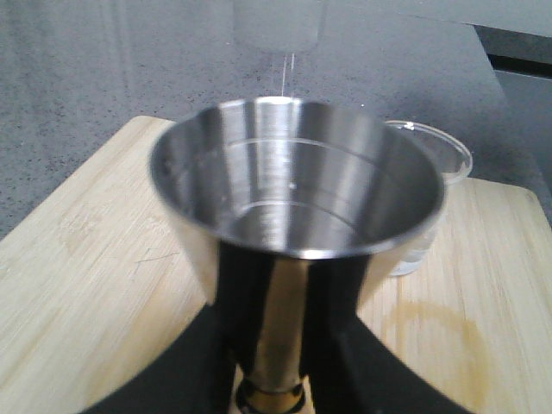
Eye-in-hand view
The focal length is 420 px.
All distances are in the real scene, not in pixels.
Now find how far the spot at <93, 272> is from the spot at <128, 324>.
3cm
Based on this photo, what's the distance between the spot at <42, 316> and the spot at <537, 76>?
77cm
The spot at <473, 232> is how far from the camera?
24cm
